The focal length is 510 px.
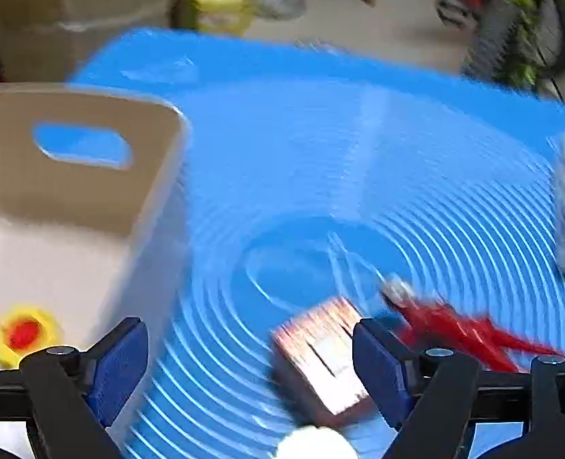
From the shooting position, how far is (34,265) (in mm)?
353

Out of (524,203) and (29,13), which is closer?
(524,203)

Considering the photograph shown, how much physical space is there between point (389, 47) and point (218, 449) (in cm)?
150.9

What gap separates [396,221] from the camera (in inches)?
15.65

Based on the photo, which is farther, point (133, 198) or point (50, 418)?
point (133, 198)

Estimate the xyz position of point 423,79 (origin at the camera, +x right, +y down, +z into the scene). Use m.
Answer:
(0.162, -0.170, 0.554)

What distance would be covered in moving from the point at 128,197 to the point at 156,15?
3.082ft

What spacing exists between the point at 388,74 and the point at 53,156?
0.380m

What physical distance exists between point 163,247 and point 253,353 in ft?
0.310

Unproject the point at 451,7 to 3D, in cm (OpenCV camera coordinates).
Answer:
(35.7, -45.7, 95.2)

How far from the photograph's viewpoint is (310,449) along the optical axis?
0.832 ft

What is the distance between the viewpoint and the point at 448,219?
0.400 m

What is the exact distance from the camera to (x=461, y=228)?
0.393 metres

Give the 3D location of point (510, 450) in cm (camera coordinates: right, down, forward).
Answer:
(3.1, 3.0, 6.0)

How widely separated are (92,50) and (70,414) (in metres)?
1.022

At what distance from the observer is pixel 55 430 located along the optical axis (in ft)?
0.218

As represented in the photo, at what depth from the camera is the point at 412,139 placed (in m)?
0.473

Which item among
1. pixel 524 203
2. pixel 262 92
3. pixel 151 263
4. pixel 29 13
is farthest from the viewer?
pixel 29 13

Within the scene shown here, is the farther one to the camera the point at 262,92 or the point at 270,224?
the point at 262,92

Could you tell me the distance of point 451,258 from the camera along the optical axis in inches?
14.64

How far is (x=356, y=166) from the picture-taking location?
44.2cm

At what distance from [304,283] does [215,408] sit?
0.110m

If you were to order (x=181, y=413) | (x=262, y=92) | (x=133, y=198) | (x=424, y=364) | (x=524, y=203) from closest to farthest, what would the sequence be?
(x=424, y=364)
(x=181, y=413)
(x=133, y=198)
(x=524, y=203)
(x=262, y=92)
